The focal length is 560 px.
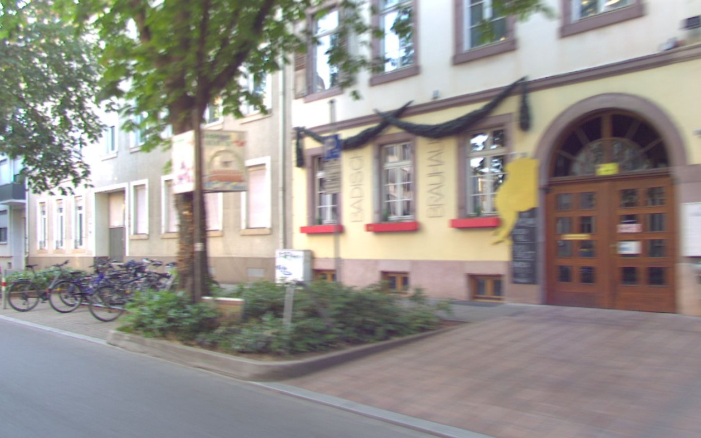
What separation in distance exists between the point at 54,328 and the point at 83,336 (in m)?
1.42

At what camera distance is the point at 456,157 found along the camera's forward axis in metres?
12.2

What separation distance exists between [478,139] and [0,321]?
11.3m

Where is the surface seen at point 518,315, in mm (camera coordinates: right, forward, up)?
(2982, 9688, -1669)

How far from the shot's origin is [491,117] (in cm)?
1159

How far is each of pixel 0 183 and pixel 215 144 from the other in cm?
3305

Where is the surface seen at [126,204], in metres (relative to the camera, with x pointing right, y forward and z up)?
(-9.12, 23.02, 0.56)

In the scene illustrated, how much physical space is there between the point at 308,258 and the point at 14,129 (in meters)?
8.73

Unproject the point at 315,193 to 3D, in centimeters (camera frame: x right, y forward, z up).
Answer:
(-95, 1544, 68)

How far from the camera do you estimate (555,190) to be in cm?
1085

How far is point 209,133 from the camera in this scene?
815 cm

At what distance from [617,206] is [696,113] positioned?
77.0 inches

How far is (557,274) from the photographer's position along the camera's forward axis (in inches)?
425

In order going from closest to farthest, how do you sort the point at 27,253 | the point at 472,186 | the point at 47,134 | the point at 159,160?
1. the point at 472,186
2. the point at 47,134
3. the point at 159,160
4. the point at 27,253

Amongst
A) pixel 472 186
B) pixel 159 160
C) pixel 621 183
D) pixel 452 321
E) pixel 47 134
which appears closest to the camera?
pixel 452 321

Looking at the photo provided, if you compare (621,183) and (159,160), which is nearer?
(621,183)

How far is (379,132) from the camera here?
13514 mm

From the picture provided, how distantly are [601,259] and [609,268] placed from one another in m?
0.23

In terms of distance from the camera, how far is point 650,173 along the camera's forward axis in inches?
381

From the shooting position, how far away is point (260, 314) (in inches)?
313

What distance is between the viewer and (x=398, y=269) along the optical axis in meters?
13.1

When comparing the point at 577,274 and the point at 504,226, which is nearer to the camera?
the point at 504,226

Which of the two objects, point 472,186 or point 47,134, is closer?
point 472,186
